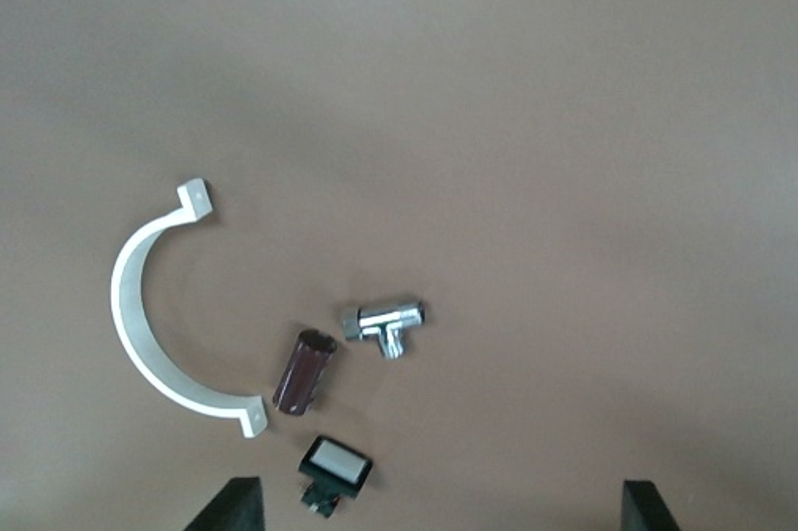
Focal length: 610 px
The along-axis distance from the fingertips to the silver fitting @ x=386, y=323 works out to 270 millimetres.
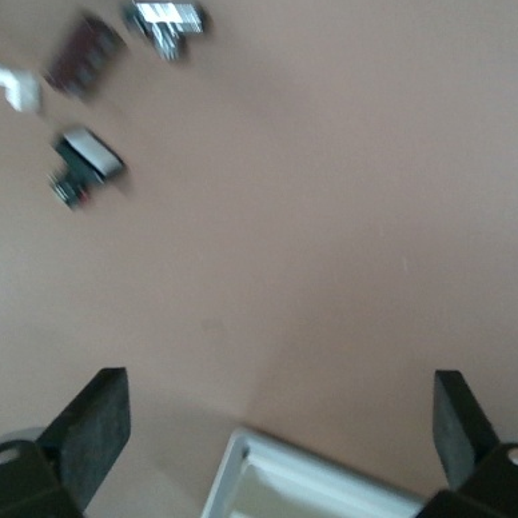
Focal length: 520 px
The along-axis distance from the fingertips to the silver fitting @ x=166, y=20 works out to 233 millimetres.
